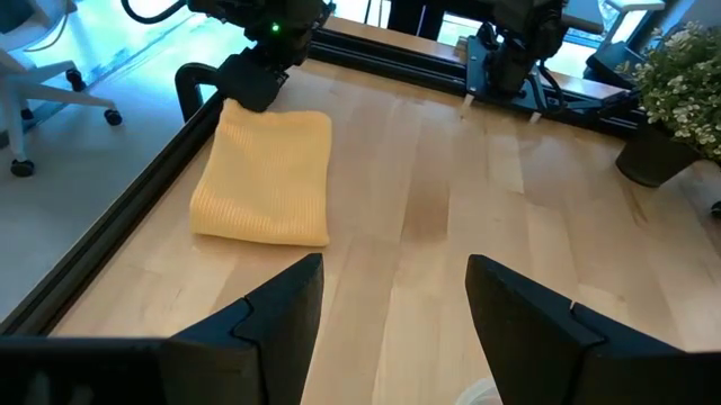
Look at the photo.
- the folded orange cloth near (267, 178) forward separation from the jaw tips along the approach axis: 0.252 m
- the folded orange cloth near (267, 178) left/right of gripper: Left
